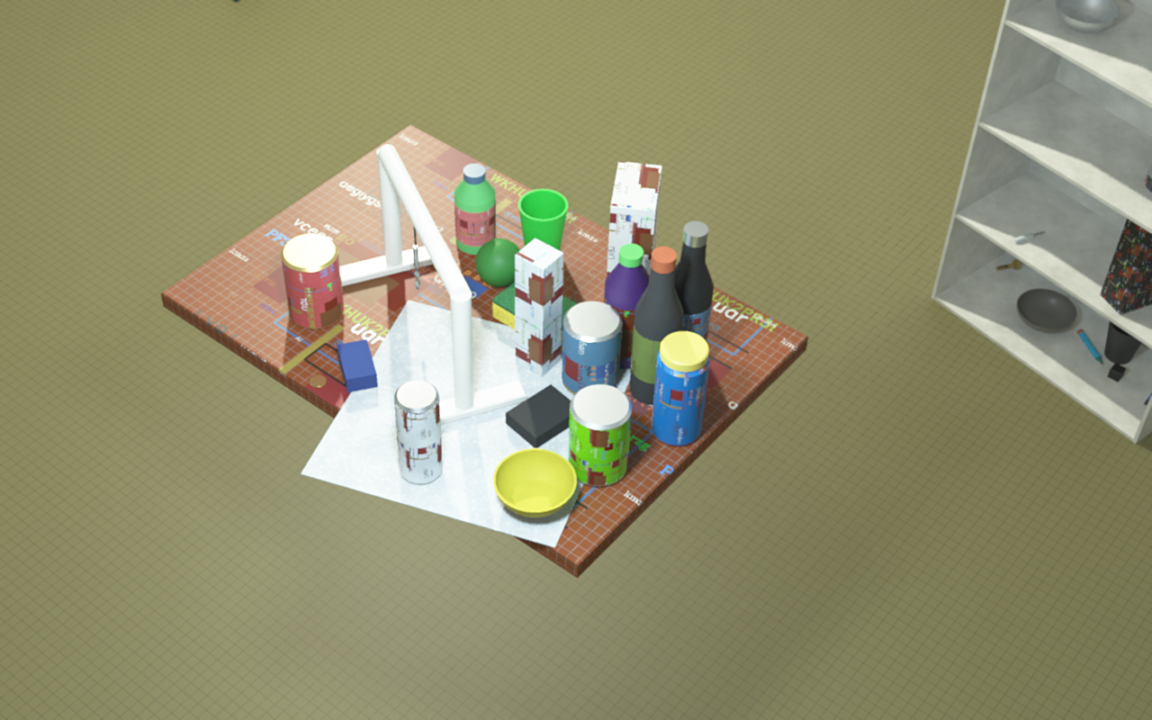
Find the depth of the box at (x=634, y=211). (Unit: m)
2.05 m
How much distance lies between the bottle at (x=653, y=323) and point (x=371, y=272), point to point? (Unit: m)
0.46 m
Looking at this photo, what's the depth of the can at (x=590, y=346)? (Unit: m)
1.98 m
